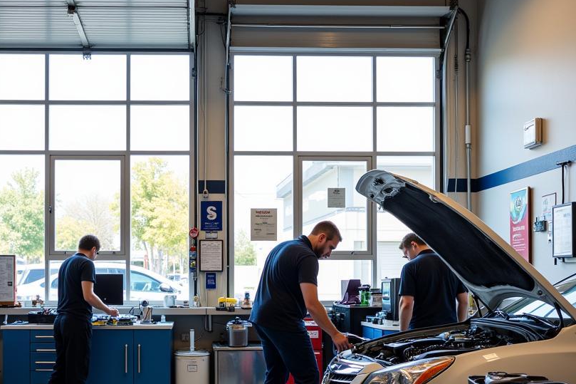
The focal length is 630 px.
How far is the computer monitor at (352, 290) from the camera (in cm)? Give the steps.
Edge pixels: (350, 279), (350, 304)
True size ≈ 26.2 cm
Size in pixels = 304 - 279 = 25 px
Depth = focal length × true size / size in pixels = 630 × 26.2 / 25 = 660.2 cm
